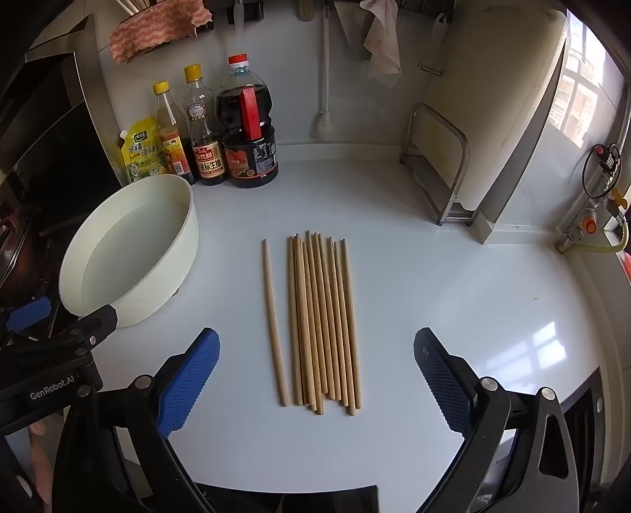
How far into the scene is the point at x=325, y=434, counting from the camera, in centimetres? Format: JSON -> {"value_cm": 21.3}
Would you say the point at x=471, y=221 lies more than 20 cm from where the camera is? Format: JSON -> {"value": true}
What's the range from the camera to the point at x=240, y=88, in centimetres? Format: JSON -> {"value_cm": 29.6}
